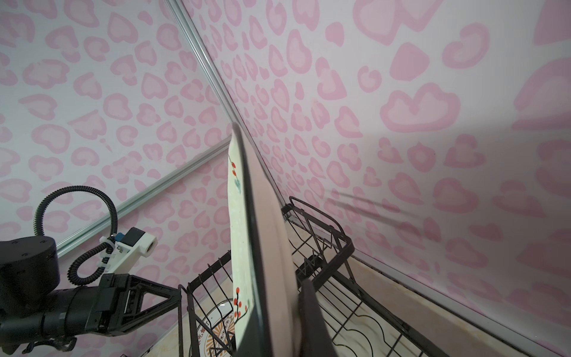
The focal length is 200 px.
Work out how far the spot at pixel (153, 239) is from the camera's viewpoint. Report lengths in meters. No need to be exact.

About 0.36 m.

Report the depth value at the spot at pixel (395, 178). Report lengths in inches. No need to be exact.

It's 14 in away.

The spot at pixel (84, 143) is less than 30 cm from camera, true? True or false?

False

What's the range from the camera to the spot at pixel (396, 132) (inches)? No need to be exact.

13 in, roughly.

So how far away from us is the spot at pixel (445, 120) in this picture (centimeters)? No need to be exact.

Its depth is about 26 cm.

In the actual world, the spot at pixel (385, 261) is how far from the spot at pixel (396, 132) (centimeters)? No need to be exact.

approx 35 cm

